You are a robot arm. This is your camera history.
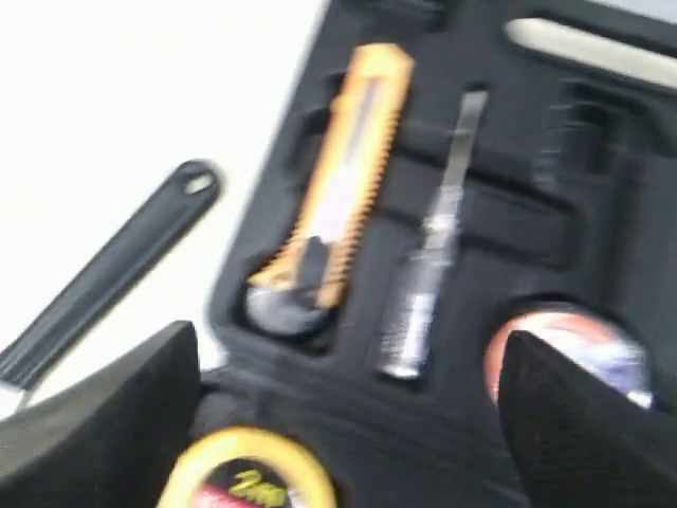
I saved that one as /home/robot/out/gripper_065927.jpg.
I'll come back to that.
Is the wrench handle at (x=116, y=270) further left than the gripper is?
Yes.
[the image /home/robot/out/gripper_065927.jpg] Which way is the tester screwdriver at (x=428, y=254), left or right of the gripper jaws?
Right.
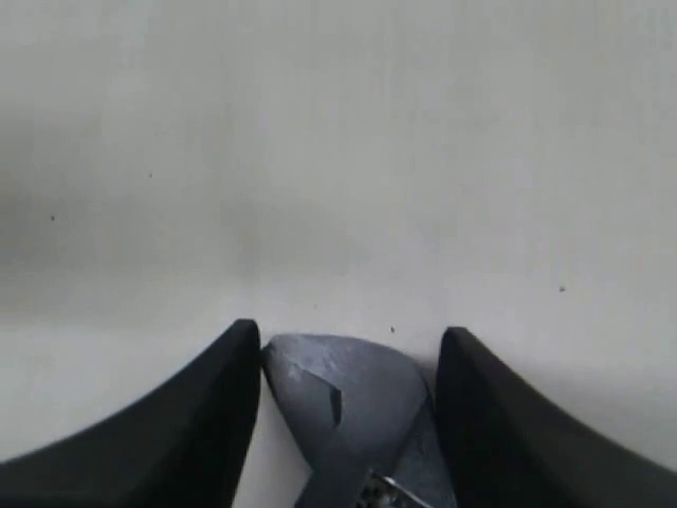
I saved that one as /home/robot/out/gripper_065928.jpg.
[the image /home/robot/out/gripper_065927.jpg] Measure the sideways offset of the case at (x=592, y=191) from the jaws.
Right 115mm.
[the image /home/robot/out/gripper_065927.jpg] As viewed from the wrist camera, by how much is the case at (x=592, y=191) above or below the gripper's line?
Up 8mm.
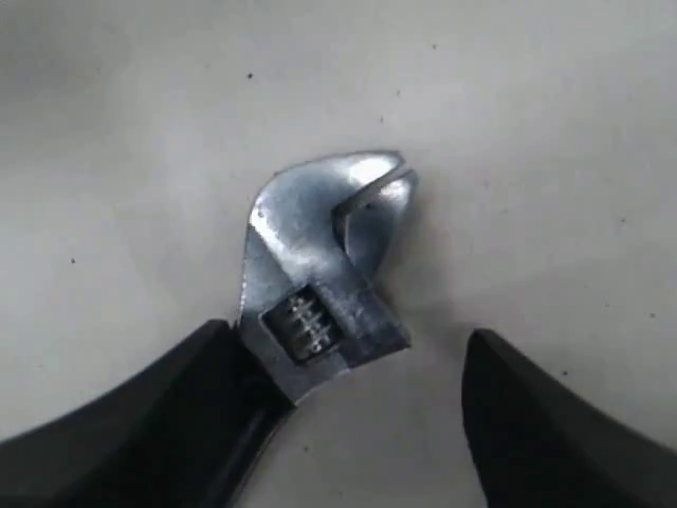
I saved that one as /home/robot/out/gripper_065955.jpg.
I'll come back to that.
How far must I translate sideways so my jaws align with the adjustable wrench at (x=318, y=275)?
Left 6mm.
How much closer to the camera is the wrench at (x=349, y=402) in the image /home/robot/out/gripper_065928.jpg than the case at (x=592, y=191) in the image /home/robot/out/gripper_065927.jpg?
128mm.
